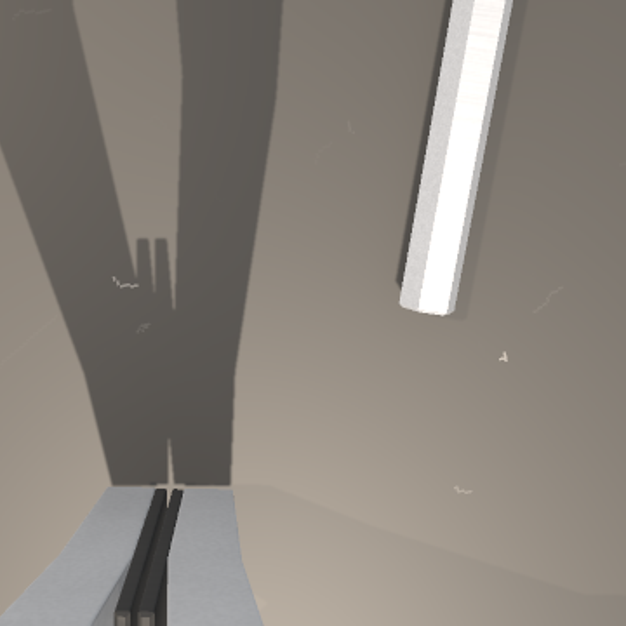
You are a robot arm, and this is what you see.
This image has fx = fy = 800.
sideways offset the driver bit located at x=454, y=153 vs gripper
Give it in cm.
Right 4.7 centimetres.

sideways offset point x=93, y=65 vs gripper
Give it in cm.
Left 1.3 centimetres.

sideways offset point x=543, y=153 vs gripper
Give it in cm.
Right 6.5 centimetres.

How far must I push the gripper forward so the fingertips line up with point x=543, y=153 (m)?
About 0.010 metres.

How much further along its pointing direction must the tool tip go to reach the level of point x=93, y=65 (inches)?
About 0.3 inches.

